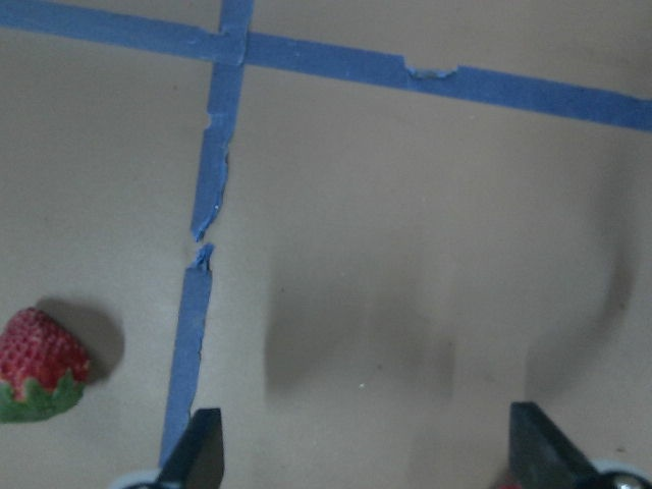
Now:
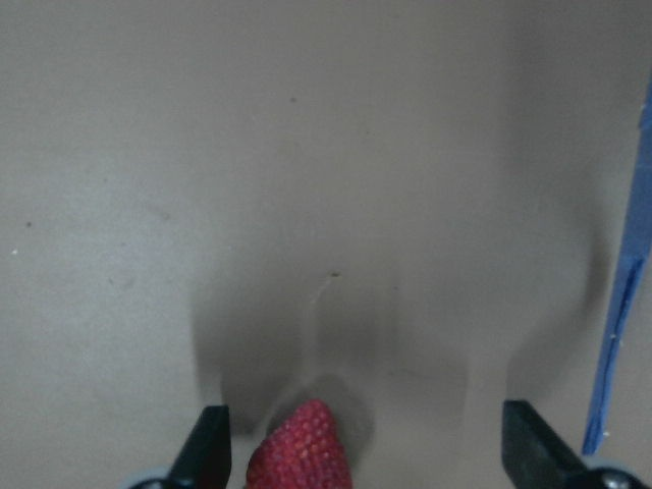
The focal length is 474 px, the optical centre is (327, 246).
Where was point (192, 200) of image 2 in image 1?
[514, 369]
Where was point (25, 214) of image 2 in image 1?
[378, 358]
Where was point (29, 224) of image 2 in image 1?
[378, 367]
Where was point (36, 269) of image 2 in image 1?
[373, 402]
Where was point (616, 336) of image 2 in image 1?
out of view
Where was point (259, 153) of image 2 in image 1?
[579, 342]
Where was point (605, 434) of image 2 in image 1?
out of view
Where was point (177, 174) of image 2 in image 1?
[507, 348]
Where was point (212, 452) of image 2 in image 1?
on the gripper
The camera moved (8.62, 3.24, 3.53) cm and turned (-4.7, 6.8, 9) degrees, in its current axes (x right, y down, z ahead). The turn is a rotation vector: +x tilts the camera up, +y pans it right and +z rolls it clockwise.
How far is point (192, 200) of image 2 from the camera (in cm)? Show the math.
Match in image 1: (514, 369)
Lens distortion: small
With the camera's turn undone = (514, 369) rotated by (4.7, -6.8, -9) degrees = (462, 300)
Parallax in x = 462 − 192 = 270 px
Pixels from centre = 462 − 327 = 135 px
Depth = (focal length × move right − pixels from centre × move ahead) ÷ parallax = (474 × 8.62 − 135 × 3.53) ÷ 270 = (4085.88 − 476.55) ÷ 270 = 3609.33 ÷ 270 = 13.4 cm
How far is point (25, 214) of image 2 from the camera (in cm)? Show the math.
Match in image 1: (378, 358)
Lens distortion: small
With the camera's turn undone = (378, 358) rotated by (4.7, -6.8, -9) degrees = (335, 312)
Parallax in x = 335 − 25 = 310 px
Pixels from centre = 335 − 327 = 8 px
Depth = (focal length × move right − pixels from centre × move ahead) ÷ parallax = (474 × 8.62 − 8 × 3.53) ÷ 310 = (4085.88 − 28.24) ÷ 310 = 4057.64 ÷ 310 = 13.1 cm
